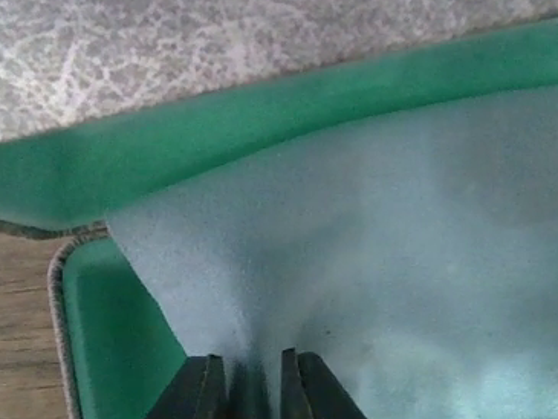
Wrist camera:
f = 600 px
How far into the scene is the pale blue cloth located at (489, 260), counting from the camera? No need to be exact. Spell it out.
twelve centimetres
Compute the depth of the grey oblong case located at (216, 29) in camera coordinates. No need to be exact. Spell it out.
five centimetres
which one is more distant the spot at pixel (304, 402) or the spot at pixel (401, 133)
the spot at pixel (401, 133)
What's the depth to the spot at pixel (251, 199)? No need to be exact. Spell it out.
eleven centimetres
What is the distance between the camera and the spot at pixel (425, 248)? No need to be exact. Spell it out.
twelve centimetres
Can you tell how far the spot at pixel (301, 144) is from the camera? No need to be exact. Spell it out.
eleven centimetres
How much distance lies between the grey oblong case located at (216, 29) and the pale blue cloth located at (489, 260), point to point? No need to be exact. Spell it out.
nine centimetres
